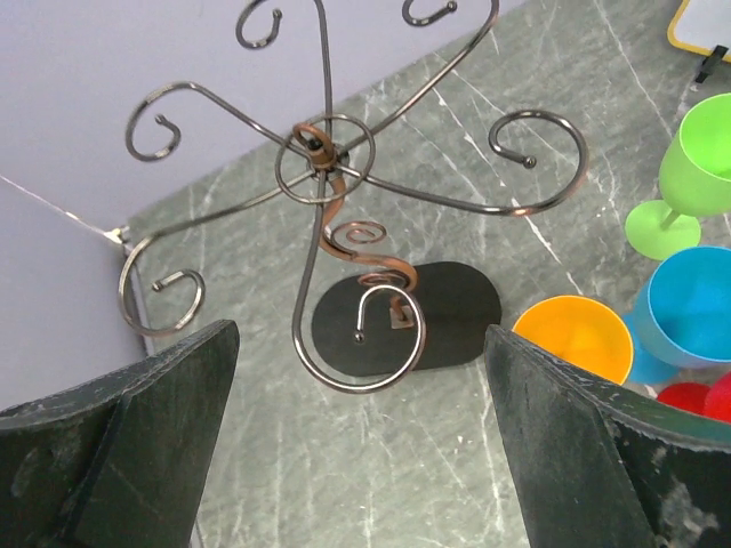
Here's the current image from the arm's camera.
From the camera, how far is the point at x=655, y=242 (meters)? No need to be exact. roughly 0.49 meters
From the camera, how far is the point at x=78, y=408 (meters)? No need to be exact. roughly 0.08 meters
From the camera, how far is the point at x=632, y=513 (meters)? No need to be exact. roughly 0.07 meters
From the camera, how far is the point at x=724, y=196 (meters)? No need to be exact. roughly 0.35 meters
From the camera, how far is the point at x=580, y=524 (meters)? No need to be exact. roughly 0.09 meters
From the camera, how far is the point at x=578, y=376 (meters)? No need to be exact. roughly 0.10 meters
